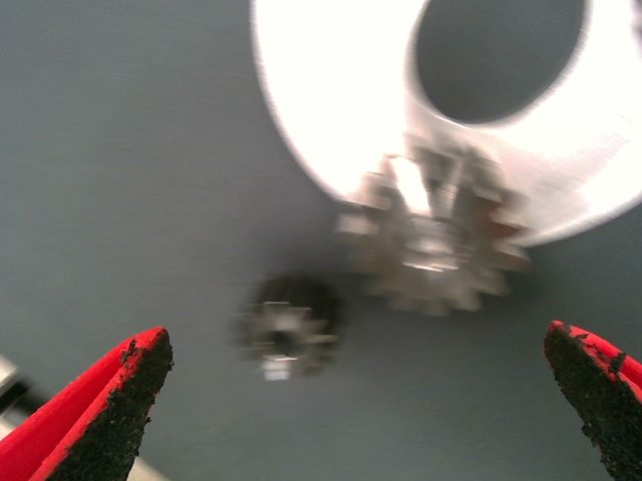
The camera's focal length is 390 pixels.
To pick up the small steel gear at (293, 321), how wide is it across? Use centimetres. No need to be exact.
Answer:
4 cm
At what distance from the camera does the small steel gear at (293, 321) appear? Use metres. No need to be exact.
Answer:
0.16 m
